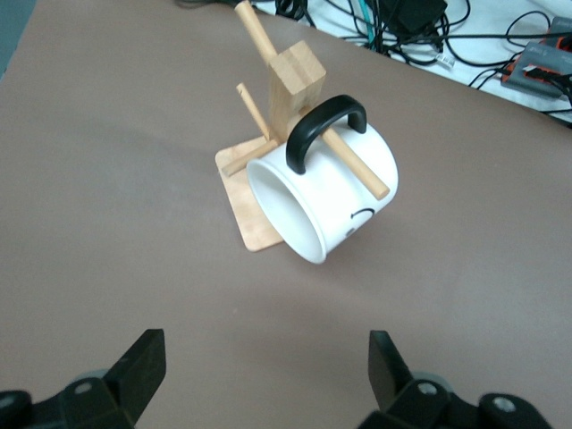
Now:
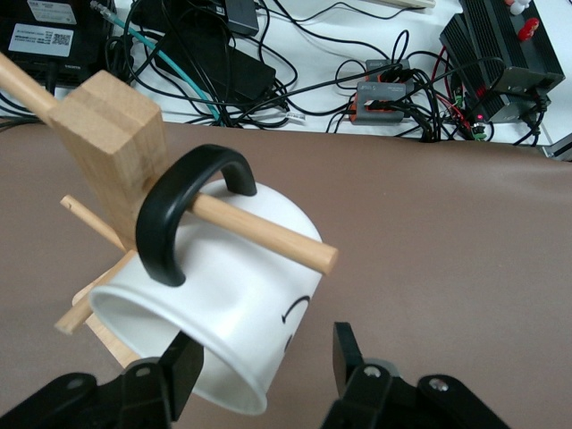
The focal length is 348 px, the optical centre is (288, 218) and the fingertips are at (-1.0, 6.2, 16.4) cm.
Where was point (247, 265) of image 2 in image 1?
[340, 177]
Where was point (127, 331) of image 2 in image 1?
[259, 190]
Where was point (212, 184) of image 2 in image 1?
[339, 119]
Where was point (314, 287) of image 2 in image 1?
[377, 207]
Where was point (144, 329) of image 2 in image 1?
[267, 192]
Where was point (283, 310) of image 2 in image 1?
[353, 211]
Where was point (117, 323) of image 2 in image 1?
[255, 184]
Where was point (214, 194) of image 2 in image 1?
[338, 125]
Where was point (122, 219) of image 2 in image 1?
[280, 123]
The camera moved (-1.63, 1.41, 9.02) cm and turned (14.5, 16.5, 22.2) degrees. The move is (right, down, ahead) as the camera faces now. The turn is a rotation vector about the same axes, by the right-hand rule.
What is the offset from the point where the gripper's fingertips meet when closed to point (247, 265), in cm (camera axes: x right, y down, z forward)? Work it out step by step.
Match in image 1: (340, 177)
Lens distortion: small
Corrected for the turn = (340, 177) rotated by (-14.5, -16.5, -22.2) degrees = (239, 267)
Parallax in x = 239 - 247 = -8 px, too small to triangulate
Depth by eye ≈ 14.8 cm
Right of the camera = (x - centre x) * depth / focal length = (247 - 288) * 14.8 / 348 = -1.7 cm
Down from the camera = (y - centre y) * depth / focal length = (265 - 218) * 14.8 / 348 = 2.0 cm
Offset = (right, down, depth) - fingertips = (-1.7, 2.0, 14.8) - (-1.0, 6.2, 16.4) = (-0.7, -4.2, -1.6) cm
Between the fingers? no
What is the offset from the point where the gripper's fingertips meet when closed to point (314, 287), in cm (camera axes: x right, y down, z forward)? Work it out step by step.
Match in image 1: (377, 207)
Lens distortion: small
Corrected for the turn = (377, 207) rotated by (-14.5, -16.5, -22.2) degrees = (284, 280)
Parallax in x = 284 - 314 = -30 px
Pixels from centre = 284 - 288 = -4 px
Depth = (focal length * move right - pixels from centre * move ahead) / parallax = (348 * (-1.63) - (-4) * 9.02) / (-30) = (-567.24 - (-36.08)) / (-30) = -531.16 / (-30) = 17.7 cm
Right of the camera = (x - centre x) * depth / focal length = (314 - 288) * 17.7 / 348 = 1.3 cm
Down from the camera = (y - centre y) * depth / focal length = (287 - 218) * 17.7 / 348 = 3.5 cm
Offset = (right, down, depth) - fingertips = (1.3, 3.5, 17.7) - (-1.0, 6.2, 16.4) = (2.3, -2.7, 1.3) cm
Between the fingers? no
